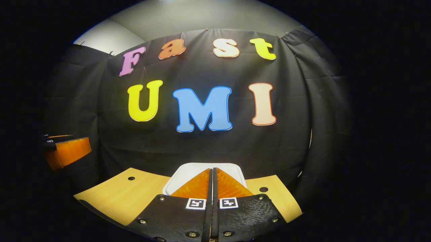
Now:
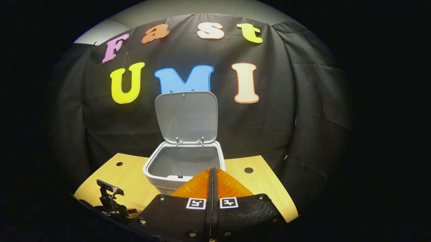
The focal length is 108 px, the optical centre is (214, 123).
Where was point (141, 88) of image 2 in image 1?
[159, 107]
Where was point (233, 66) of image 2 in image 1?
[250, 86]
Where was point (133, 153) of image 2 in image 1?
[146, 170]
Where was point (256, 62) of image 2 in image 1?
[272, 80]
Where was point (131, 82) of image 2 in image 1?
[149, 100]
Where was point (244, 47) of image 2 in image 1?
[260, 66]
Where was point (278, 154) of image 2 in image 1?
[293, 173]
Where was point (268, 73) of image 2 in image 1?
[283, 92]
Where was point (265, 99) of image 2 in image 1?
[281, 120]
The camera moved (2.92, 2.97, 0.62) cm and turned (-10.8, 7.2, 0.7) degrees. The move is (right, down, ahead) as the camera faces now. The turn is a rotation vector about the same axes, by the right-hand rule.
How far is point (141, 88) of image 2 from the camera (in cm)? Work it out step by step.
Same point in image 1: (159, 107)
Lens distortion: too large to triangulate
Depth by eye ≈ 51.7 cm
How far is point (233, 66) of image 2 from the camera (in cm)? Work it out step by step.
Same point in image 1: (250, 86)
Lens distortion: too large to triangulate
Depth by eye ≈ 56.2 cm
